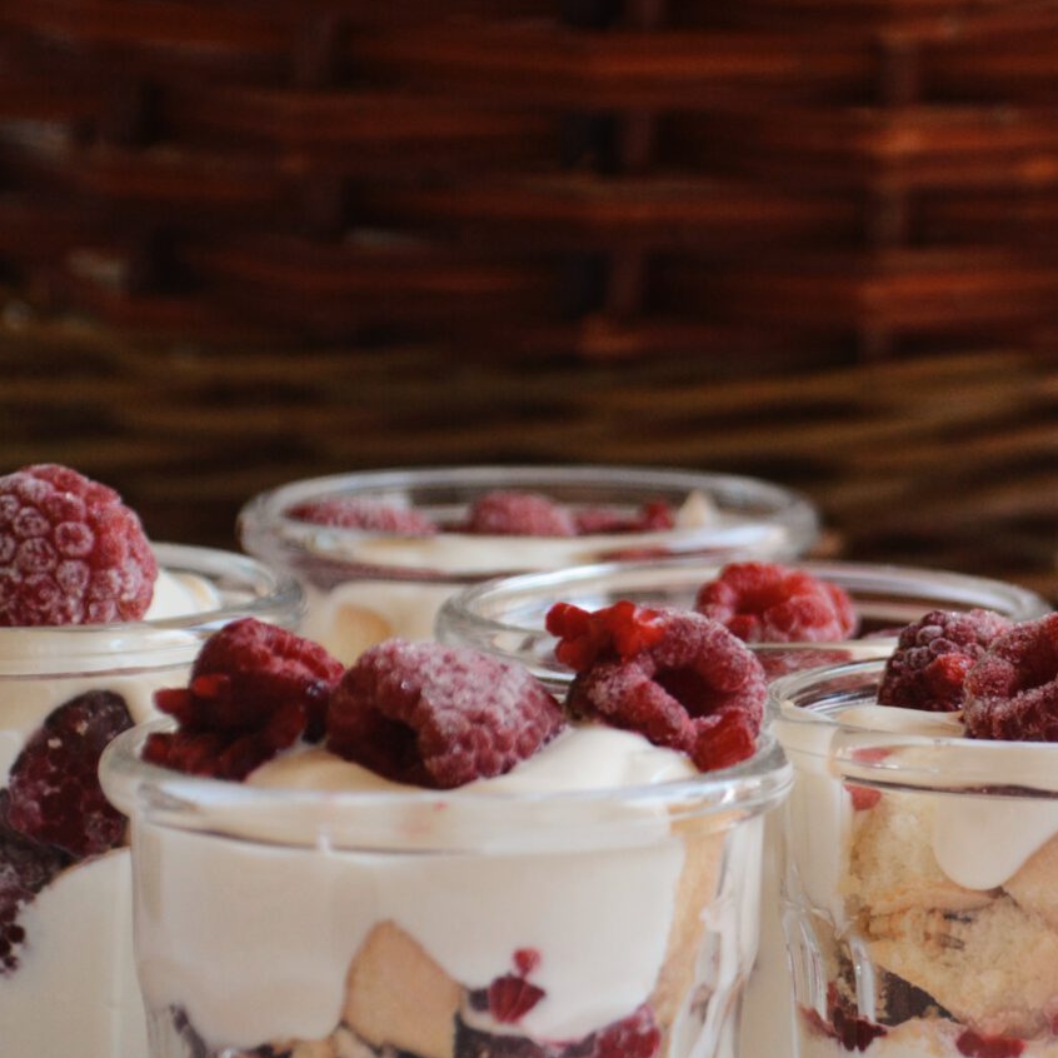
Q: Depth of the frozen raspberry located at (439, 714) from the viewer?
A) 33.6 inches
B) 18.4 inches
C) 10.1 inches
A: B) 18.4 inches
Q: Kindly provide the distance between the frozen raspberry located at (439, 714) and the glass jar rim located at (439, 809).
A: 0.5 inches
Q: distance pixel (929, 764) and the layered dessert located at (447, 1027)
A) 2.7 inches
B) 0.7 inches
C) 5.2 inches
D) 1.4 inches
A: A) 2.7 inches
